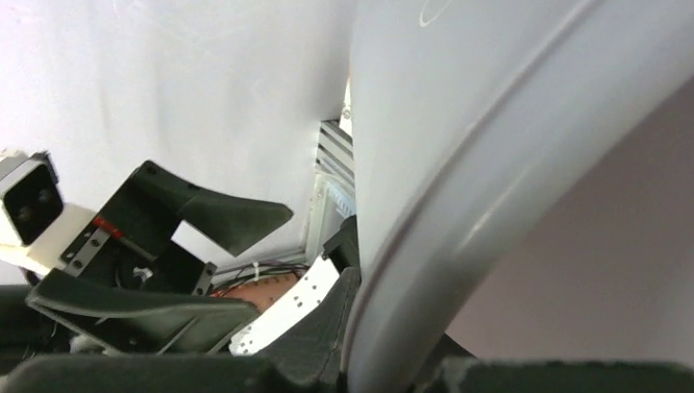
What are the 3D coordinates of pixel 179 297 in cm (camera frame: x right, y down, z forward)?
(-9.8, 6.0, 26.8)

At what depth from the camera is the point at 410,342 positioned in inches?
2.53

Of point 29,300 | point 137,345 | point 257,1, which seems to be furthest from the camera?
point 257,1

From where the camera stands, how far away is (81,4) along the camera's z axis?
0.53 m

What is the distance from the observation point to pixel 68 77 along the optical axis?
1.843ft

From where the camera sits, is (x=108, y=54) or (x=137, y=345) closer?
(x=137, y=345)

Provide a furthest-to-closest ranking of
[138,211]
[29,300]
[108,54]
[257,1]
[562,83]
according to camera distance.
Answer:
[257,1], [108,54], [138,211], [29,300], [562,83]

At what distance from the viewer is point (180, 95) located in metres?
0.65

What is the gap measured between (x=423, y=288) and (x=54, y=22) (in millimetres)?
610

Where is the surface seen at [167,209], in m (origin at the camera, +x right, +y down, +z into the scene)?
(-0.137, 0.010, 0.351)

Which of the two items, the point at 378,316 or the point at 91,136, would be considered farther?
the point at 91,136

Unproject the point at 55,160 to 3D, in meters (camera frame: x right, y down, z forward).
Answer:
(-0.373, -0.046, 0.599)

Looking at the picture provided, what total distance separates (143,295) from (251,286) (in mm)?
632

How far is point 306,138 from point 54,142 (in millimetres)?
370

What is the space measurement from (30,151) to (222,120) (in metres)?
0.24

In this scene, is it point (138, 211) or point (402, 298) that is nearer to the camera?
point (402, 298)

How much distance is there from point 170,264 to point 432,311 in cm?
31.5

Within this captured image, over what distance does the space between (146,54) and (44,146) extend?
0.17 meters

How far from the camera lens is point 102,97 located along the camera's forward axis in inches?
23.32

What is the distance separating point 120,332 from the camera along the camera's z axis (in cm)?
27.3

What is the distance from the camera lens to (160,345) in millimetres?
282

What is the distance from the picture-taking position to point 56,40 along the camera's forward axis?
1.762ft

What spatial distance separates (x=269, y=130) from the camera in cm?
75.5
